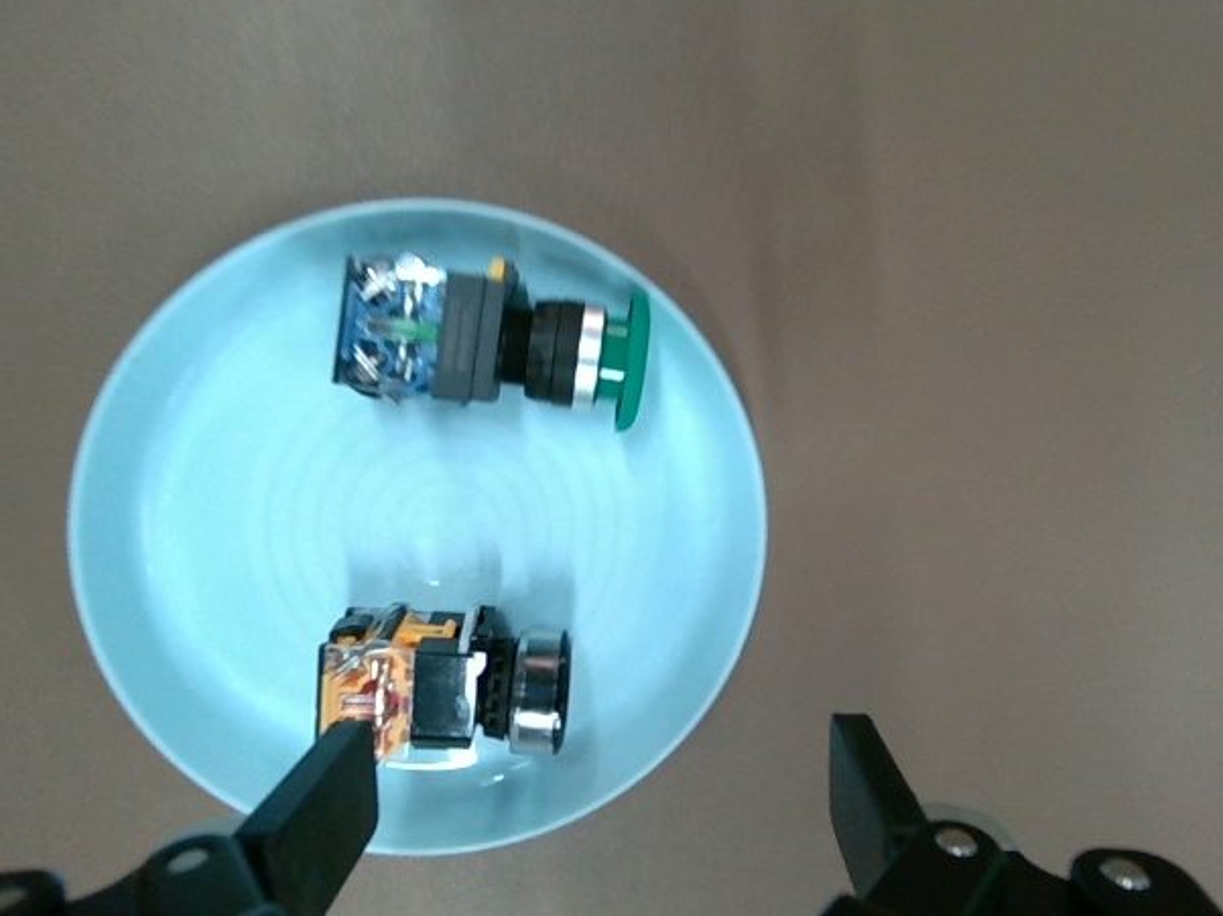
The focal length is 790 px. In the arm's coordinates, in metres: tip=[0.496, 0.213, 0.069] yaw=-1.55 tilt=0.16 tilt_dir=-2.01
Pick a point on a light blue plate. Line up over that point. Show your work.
Light blue plate: pixel (254, 498)
Spot straight below the gripper: (586, 598)
Offset right in the picture ≈ -0.093 m
Offset up in the picture ≈ 0.038 m
Picture right, in the arm's axes = (cos(yaw), sin(yaw)) = (cos(-1.55), sin(-1.55)) = (0.021, -1.000)
Picture up, in the arm's axes = (-sin(yaw), cos(yaw)) = (1.000, 0.021)
Move = offset right × picture right + offset up × picture up = -0.093 × (0.021, -1.000) + 0.038 × (1.000, 0.021) = (0.036, 0.094) m
New position = tip + move = (0.496, 0.213) + (0.036, 0.094) = (0.532, 0.307) m
Distance to move = √(0.036² + 0.094²) = 0.101 m
Lined up to begin with (within 0.02 m)? 0.101 ≥ 0.02, so no
